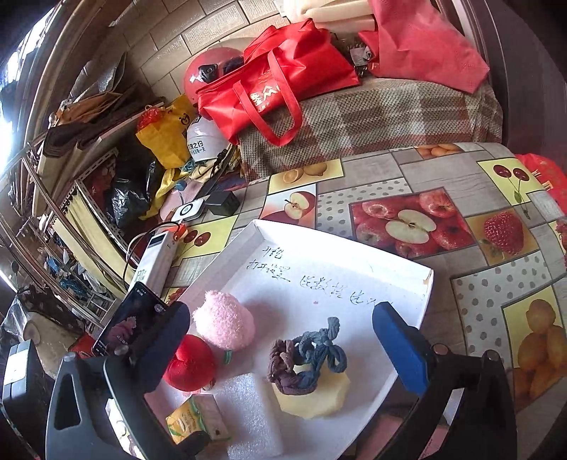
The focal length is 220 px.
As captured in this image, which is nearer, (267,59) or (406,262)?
(406,262)

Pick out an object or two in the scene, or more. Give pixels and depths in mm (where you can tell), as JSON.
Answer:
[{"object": "fruit-patterned tablecloth", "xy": [461, 198], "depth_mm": 234}, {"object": "white tray", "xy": [339, 241], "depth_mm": 227}, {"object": "red plush", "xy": [191, 364], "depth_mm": 179}, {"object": "pink plush", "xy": [223, 326], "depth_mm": 205}, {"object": "yellow sponge", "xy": [315, 396], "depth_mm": 139}, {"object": "yellow tissue pack", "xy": [198, 421]}]

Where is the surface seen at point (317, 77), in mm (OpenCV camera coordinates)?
(82, -363, 384)

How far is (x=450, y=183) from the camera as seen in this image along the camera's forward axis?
0.260 m

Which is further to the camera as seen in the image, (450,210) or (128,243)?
(128,243)

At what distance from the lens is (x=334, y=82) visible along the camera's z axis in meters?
0.411

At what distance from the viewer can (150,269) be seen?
13.75 inches

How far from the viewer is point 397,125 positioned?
1.362ft

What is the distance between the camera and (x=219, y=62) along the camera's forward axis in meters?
0.476

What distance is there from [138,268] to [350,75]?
64.4 cm

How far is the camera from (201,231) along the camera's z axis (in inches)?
17.58

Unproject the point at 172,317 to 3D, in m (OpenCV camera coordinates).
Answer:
(-0.051, 0.037, 0.088)

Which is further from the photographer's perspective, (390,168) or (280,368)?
(390,168)

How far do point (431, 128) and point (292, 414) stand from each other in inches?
22.65

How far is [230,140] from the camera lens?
0.536 m

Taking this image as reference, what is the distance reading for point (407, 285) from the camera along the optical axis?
0.622 ft

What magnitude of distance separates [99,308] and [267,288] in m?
2.167

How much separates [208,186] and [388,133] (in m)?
0.547
